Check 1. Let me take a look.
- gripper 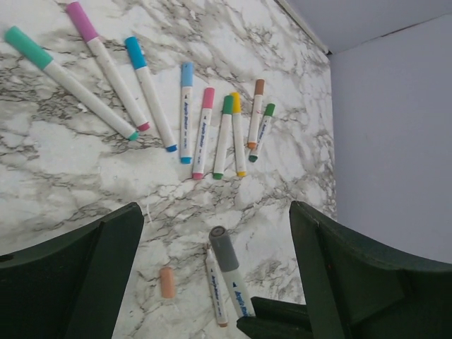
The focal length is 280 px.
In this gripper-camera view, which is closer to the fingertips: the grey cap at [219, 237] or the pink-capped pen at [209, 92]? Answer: the grey cap
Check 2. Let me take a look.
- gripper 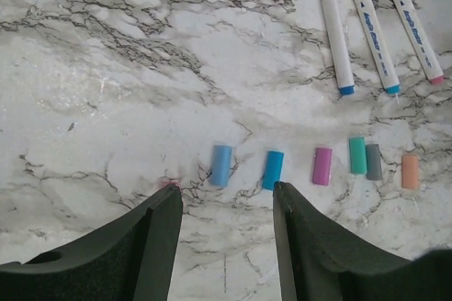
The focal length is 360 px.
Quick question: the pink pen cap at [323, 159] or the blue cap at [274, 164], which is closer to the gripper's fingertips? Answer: the blue cap
